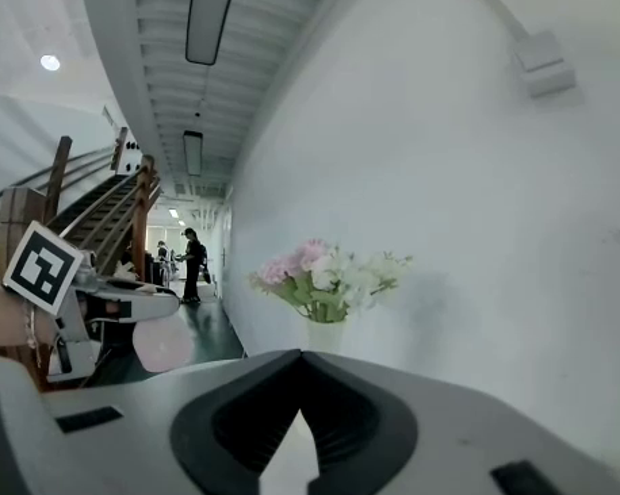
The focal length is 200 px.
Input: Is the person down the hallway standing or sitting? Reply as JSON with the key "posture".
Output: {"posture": "standing"}
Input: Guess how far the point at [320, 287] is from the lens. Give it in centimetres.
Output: 24.4
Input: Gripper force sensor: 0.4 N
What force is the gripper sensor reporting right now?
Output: The gripper force sensor reports 0.4 N.
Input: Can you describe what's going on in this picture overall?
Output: The view looks along a white-walled corridor with long ceiling lights and a wooden-railed staircase on the left. A pink and white bouquet stands against the wall just beyond the dark gripper, and a robotic-looking device with a black-and-white square marker is at the left. Farther down the hall, a person in dark clothes is standing.
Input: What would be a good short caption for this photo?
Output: A gripper faces a bouquet of flowers beside a white corridor wall.
